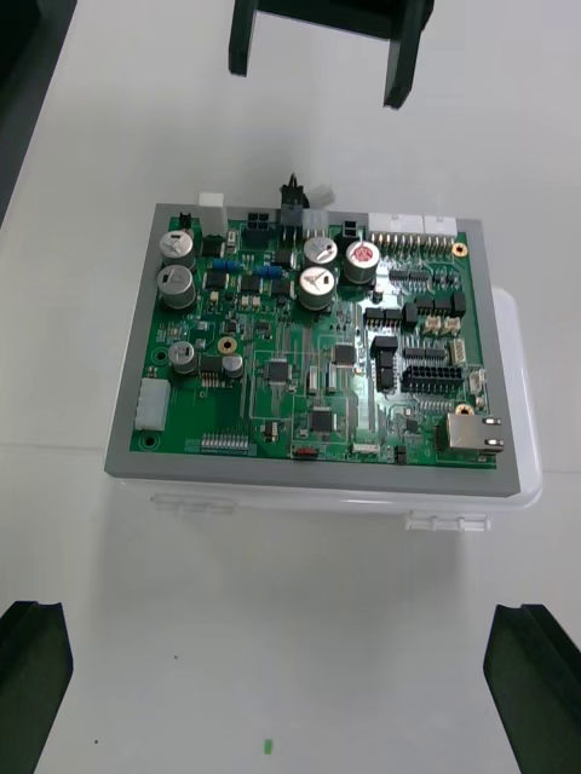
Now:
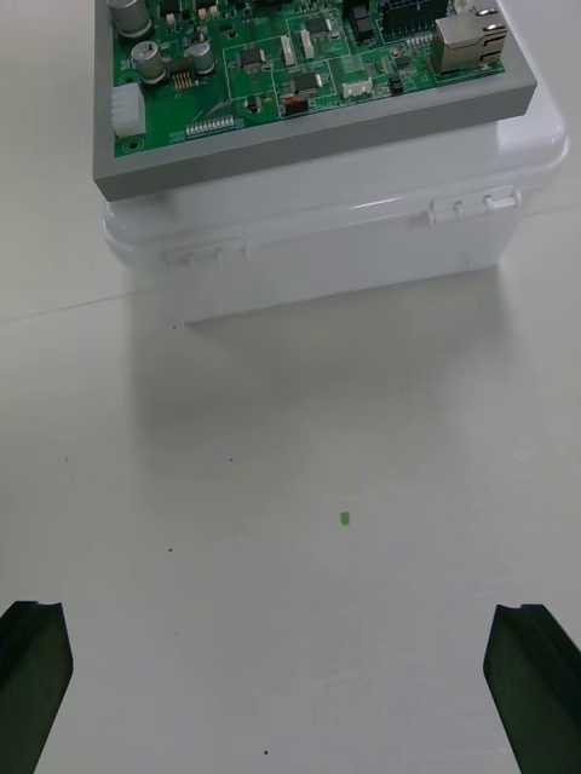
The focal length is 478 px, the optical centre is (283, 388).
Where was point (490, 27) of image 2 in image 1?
[491, 441]
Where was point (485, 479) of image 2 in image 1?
[403, 735]
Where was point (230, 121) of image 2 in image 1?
[244, 444]
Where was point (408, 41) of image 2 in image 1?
[421, 403]
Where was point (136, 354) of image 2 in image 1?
[108, 517]
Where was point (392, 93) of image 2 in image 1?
[395, 462]
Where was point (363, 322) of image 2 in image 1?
[329, 540]
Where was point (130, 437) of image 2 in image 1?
[83, 606]
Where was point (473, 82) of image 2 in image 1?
[468, 472]
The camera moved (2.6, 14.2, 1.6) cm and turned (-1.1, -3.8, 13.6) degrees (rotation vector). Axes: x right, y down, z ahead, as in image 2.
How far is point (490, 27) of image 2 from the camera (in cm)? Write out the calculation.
Match in image 1: (491, 441)
Lens distortion: too large to triangulate
Depth ≈ 19.0 cm
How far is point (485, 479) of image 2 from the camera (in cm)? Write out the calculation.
Match in image 1: (403, 735)
Lens distortion: too large to triangulate
Depth ≈ 29.4 cm
